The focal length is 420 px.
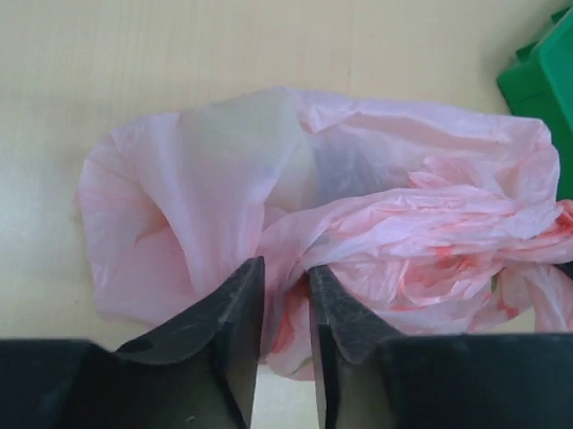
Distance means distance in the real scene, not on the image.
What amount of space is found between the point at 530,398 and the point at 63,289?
257mm

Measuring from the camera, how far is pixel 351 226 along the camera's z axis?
160mm

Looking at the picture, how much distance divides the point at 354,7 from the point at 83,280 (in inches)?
12.89

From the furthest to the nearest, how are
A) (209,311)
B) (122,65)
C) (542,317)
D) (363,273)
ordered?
(122,65), (542,317), (363,273), (209,311)

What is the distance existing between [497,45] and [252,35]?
343mm

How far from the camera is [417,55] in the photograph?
0.42 metres

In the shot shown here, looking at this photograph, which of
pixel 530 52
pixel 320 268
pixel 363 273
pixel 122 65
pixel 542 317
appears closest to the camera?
pixel 320 268

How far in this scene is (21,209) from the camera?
0.24 metres

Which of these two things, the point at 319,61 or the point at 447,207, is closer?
the point at 447,207

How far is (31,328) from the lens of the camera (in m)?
0.23

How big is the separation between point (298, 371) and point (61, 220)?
0.17m

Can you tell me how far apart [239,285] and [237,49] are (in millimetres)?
249

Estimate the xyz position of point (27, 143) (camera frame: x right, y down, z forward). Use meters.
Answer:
(-0.149, -0.041, 0.242)

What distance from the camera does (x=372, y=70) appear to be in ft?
1.27

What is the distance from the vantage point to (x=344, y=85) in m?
0.37

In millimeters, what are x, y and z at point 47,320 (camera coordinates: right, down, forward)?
(-135, 60, 235)

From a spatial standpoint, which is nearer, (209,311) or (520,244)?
(209,311)

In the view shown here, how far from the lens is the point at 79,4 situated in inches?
10.51

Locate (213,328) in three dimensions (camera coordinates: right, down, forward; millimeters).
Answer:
(-15, 24, 87)

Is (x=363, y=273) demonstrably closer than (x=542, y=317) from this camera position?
Yes

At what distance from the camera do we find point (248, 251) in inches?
6.36

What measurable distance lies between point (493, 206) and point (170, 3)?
25.5 cm

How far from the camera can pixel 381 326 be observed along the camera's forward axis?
85mm
